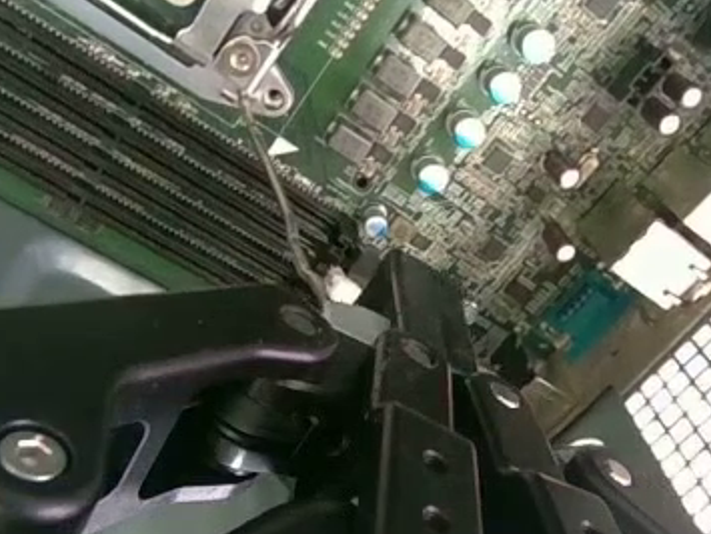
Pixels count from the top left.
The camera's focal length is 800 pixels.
Using depth, how far is the spot at (399,73) from the spot at (291,469)?
=> Estimated: 0.117 metres.
Using depth, how far is the spot at (347,327) from the spot at (343,49)?
=> Estimated: 0.097 metres.
Using depth, how far is the spot at (685,107) from the spot at (437,149)?
=> Estimated: 0.064 metres.
I want the depth gap: how far behind the spot at (347,327) is the spot at (343,49)?
=> Around 0.073 metres, I think.
